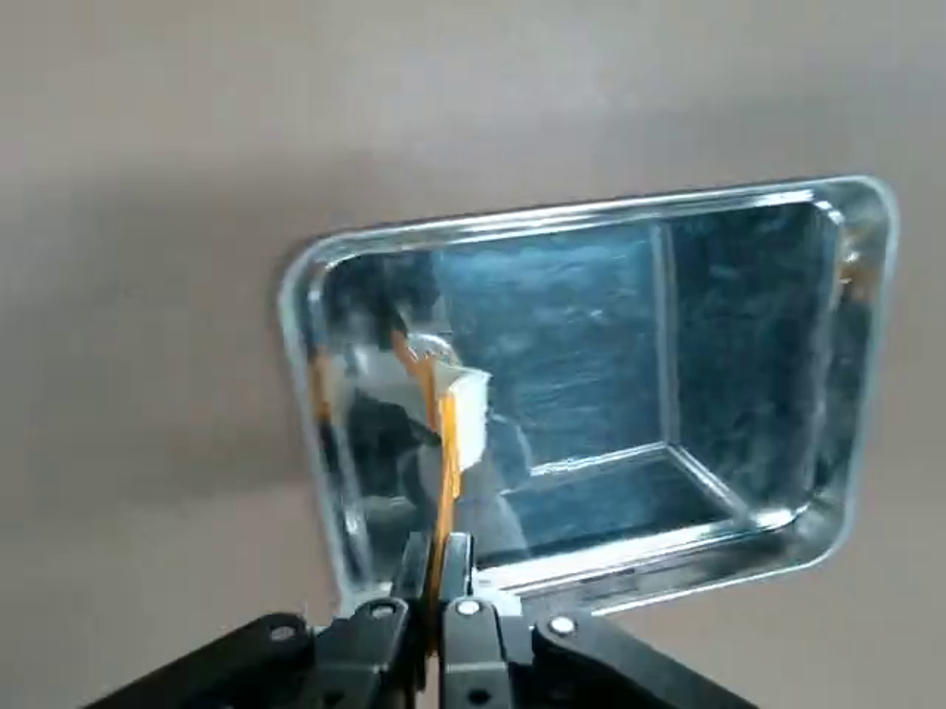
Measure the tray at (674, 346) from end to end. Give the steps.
Real size ≈ 27.2 cm
Endpoints: (306, 440), (872, 375)
Size in pixels = √((872 − 306)² + (440 − 375)²) = 570 px
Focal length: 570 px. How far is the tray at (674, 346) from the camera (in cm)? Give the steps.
Depth = focal length × real size / size in pixels = 570 × 27.2 / 570 = 27.2 cm
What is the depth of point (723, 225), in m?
0.259
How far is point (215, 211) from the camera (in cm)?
21.8
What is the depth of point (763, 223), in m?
0.262
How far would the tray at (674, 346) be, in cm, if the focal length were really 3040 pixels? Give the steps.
Depth = focal length × real size / size in pixels = 3040 × 27.2 / 570 = 145.1 cm
